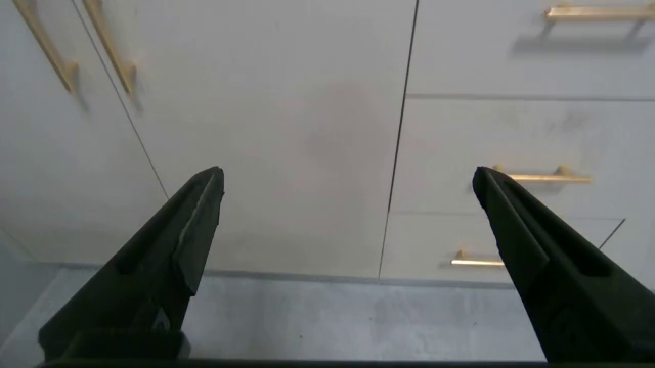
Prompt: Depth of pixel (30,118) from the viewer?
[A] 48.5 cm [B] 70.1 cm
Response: A

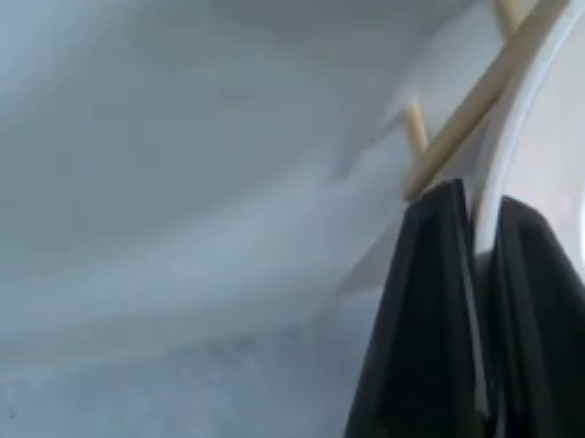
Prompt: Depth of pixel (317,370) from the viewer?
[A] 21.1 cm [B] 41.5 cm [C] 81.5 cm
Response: C

